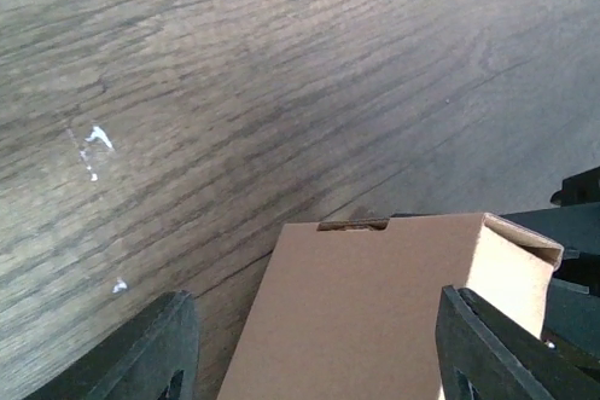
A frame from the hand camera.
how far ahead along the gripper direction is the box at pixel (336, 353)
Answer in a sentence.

Depth-wise, along the approach, the box at pixel (336, 353) lies in front of the fingers by 3.5 centimeters.

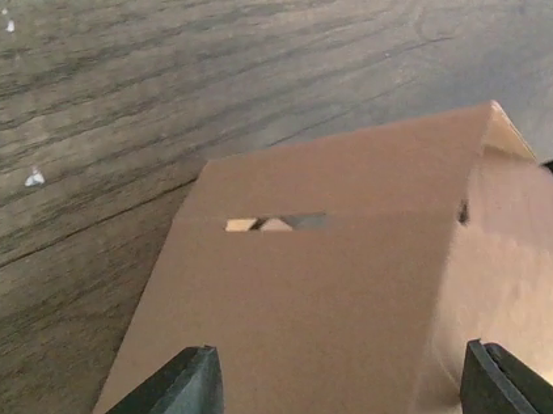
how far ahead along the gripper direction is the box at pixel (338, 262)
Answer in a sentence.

Depth-wise, along the approach, the box at pixel (338, 262) lies in front of the fingers by 3.5 centimeters.

